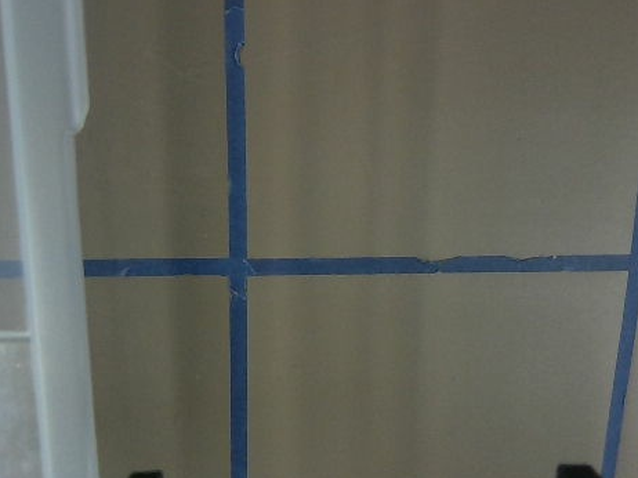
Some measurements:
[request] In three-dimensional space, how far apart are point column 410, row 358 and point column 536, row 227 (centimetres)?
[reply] About 10.7 centimetres.
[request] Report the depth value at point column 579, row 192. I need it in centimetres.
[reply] About 37.6 centimetres.
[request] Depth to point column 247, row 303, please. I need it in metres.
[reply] About 0.366 metres.
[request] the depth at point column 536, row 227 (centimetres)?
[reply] About 37.8 centimetres.
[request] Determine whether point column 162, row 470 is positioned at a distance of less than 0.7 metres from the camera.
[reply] Yes.
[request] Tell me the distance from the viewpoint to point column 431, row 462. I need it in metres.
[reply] About 0.403 metres.
